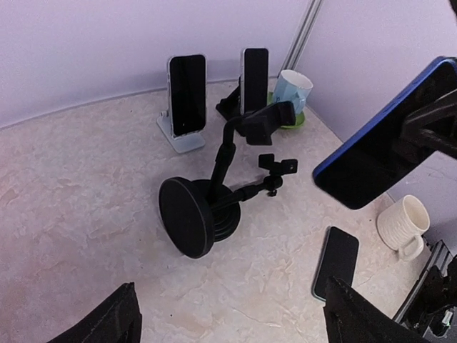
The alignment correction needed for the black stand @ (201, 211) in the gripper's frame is 1.3 in to the left and 3.1 in down.
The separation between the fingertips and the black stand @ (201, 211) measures 7.7 in.
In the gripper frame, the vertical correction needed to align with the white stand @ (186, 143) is 3.1 in down.
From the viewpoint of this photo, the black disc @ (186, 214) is 12.2 in away.
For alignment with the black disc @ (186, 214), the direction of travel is left.
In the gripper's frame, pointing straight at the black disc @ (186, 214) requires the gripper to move down.
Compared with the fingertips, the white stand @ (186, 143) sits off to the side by 3.3 in to the left.
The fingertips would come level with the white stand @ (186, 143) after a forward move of 15.9 in.
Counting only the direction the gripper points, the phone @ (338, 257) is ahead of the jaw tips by 9.1 in.
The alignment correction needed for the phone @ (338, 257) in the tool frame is 7.7 in to the right and 8.9 in down.
